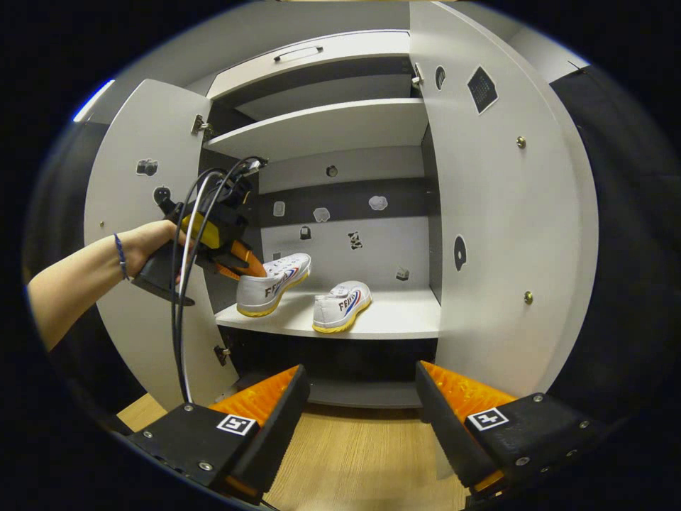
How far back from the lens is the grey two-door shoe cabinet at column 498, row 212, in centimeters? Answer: Its depth is about 13.0 cm.
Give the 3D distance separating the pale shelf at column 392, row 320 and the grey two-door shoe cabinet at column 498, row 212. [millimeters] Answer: About 317 mm, straight-line.
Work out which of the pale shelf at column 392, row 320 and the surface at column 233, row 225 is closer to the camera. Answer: The surface at column 233, row 225 is in front.
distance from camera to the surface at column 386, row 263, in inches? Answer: Close to 24.3 in.
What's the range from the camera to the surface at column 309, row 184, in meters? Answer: Its depth is about 0.634 m.
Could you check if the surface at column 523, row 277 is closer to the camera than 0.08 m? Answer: No.
